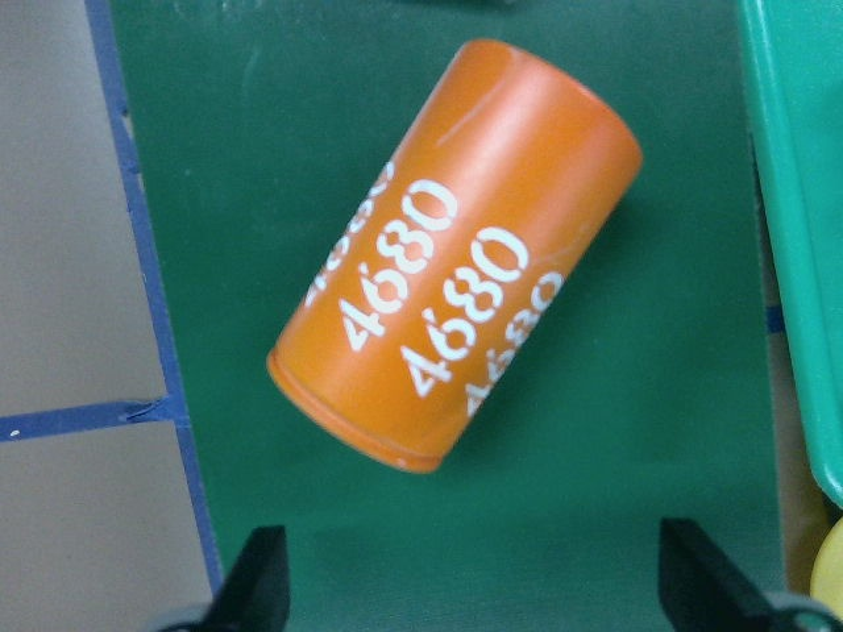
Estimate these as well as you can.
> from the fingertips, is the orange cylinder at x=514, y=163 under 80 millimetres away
No
